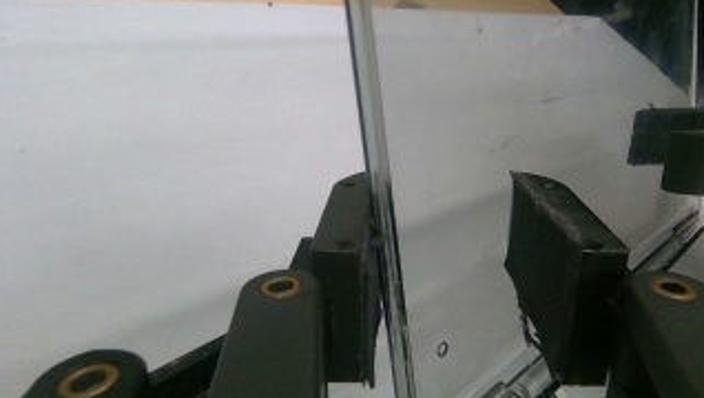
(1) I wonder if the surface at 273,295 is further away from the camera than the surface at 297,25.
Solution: No.
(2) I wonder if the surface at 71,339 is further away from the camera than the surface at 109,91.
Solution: No.
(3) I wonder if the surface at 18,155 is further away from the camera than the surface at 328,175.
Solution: No.
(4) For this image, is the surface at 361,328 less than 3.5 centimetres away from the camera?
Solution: No.
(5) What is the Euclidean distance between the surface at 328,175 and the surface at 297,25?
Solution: Roughly 10.7 centimetres.
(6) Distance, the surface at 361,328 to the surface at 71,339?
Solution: Roughly 8.9 centimetres.
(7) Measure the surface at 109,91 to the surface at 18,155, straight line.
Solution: Roughly 4.1 centimetres.
